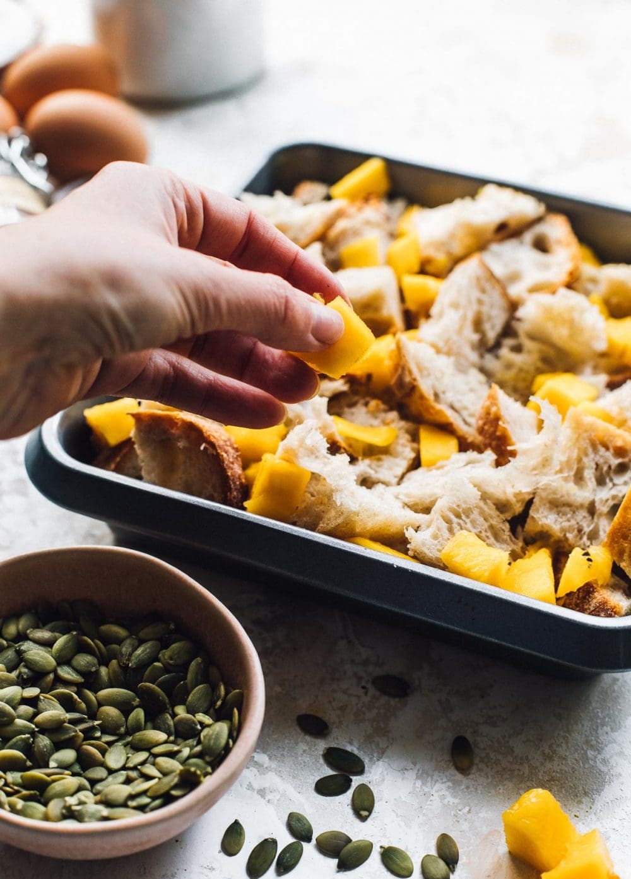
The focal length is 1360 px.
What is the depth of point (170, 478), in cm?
48.7
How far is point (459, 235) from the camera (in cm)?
57.7
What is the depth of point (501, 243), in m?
0.589
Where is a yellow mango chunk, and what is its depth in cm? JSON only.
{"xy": [343, 345], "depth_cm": 44.3}
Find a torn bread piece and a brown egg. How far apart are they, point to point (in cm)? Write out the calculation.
Torn bread piece: pixel (472, 225), depth ≈ 57.7 cm
Brown egg: pixel (84, 132), depth ≈ 65.7 cm
Difference across the image ≈ 18.7 cm
Depth difference = 65.7 − 57.7 = 8.0 cm
Total distance = √(difference across the image² + depth difference²) = √(18.7² + 8.0²) = 20.3 cm
